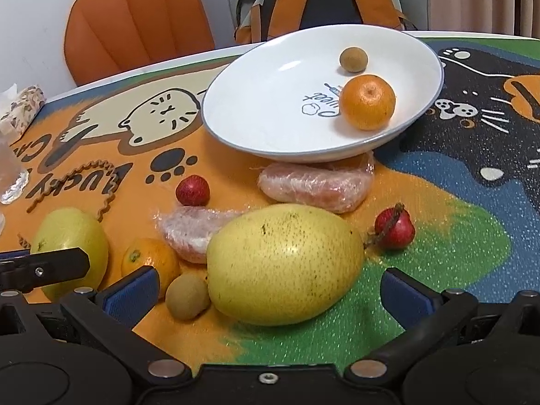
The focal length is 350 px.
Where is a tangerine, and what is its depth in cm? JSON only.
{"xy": [367, 99], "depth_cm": 23.7}
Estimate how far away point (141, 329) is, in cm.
20.3
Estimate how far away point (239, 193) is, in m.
0.264
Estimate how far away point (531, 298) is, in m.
0.072
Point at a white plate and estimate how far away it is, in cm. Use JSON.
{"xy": [272, 105], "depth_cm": 32.0}
